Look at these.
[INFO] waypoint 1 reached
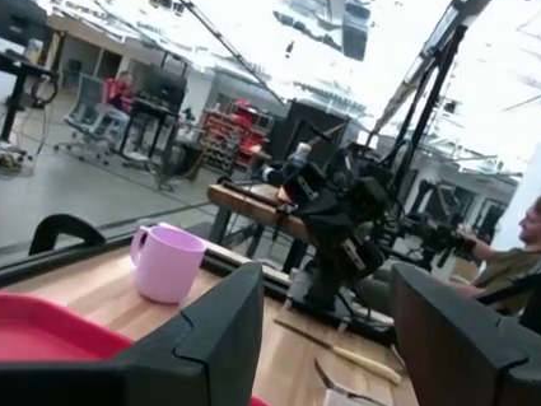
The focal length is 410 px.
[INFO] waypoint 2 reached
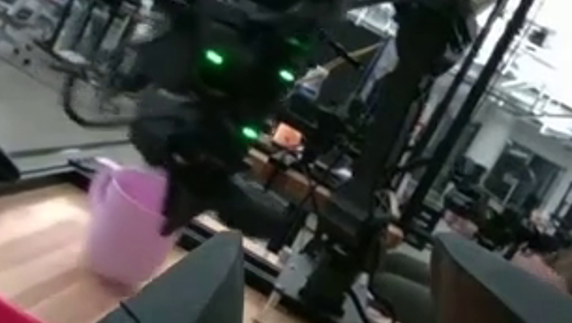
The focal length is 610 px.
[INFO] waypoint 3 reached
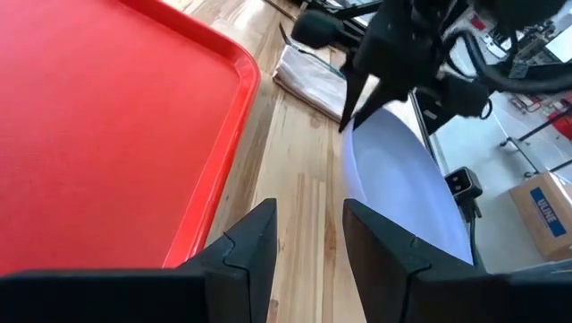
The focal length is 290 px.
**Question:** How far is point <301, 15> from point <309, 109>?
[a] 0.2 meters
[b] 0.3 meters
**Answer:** [a]

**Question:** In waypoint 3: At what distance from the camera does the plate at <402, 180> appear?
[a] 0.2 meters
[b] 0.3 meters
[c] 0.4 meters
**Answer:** [c]

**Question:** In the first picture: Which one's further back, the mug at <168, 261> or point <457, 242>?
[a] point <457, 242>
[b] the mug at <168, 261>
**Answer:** [a]

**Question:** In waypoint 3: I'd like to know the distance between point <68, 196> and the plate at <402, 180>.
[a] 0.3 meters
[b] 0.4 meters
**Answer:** [b]

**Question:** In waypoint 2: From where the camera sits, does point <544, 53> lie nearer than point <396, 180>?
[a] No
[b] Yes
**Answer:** [a]

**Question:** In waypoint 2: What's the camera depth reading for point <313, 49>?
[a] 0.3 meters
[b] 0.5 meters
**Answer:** [b]

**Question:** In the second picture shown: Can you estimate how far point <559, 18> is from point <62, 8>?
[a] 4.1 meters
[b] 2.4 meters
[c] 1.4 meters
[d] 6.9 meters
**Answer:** [a]

